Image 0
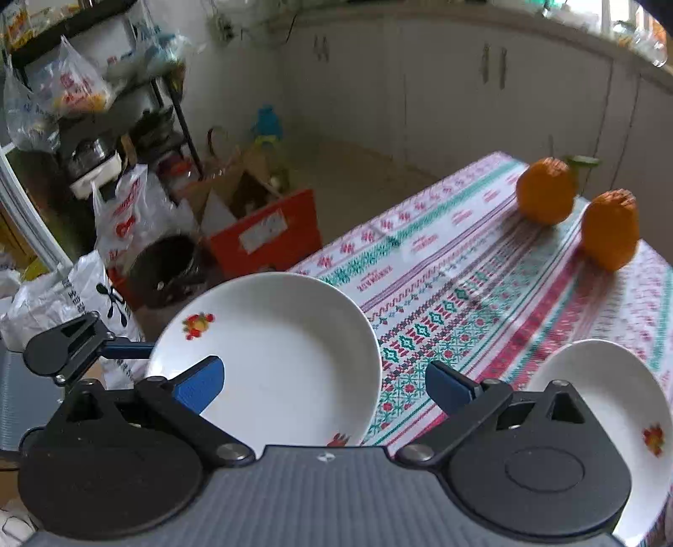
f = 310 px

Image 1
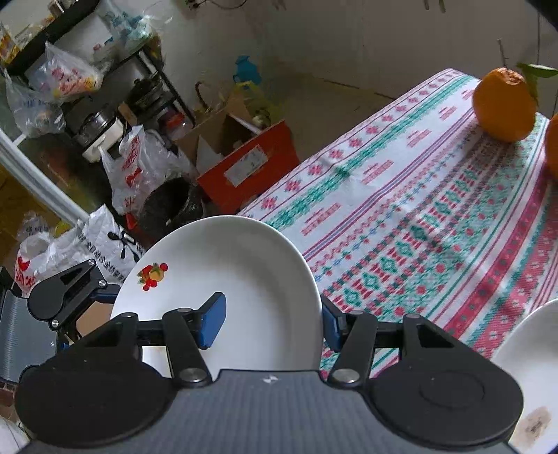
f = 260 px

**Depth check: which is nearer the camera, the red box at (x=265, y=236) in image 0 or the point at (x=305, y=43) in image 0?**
The red box at (x=265, y=236) in image 0.

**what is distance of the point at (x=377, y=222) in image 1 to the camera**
0.196m.

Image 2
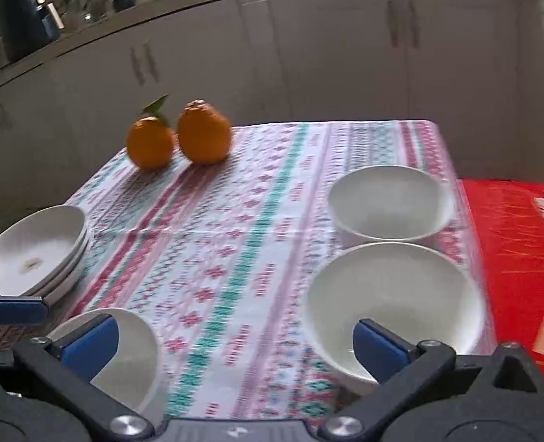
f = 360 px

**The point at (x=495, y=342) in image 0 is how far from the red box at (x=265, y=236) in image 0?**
0.683m.

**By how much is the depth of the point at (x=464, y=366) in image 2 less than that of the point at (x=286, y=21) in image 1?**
0.948m.

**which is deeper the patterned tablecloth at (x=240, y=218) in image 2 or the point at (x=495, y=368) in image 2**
The patterned tablecloth at (x=240, y=218) in image 2.

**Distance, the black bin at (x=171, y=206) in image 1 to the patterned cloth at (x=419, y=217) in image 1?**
0.927m.

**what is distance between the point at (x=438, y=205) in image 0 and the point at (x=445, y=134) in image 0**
0.879m.

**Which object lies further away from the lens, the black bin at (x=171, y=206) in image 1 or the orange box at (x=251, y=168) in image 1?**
The black bin.

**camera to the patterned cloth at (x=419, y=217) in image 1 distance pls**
0.183m.

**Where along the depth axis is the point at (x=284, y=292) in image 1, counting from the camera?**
0.155m.

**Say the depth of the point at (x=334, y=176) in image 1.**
0.235m.

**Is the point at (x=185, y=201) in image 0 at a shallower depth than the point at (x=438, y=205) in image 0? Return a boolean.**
False

